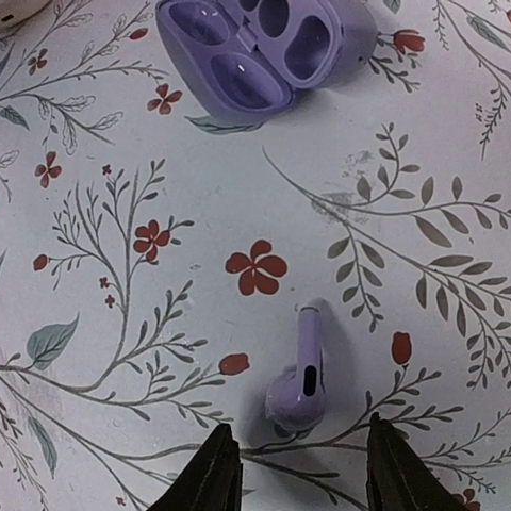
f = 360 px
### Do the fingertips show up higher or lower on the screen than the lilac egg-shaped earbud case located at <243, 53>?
Lower

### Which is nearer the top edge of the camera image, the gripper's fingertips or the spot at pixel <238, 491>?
The gripper's fingertips

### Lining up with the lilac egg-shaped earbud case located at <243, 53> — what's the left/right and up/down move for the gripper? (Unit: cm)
Left: 1.8 centimeters, up: 10.0 centimeters

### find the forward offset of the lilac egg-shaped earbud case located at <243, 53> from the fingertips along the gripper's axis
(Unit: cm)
About 5.3 centimeters

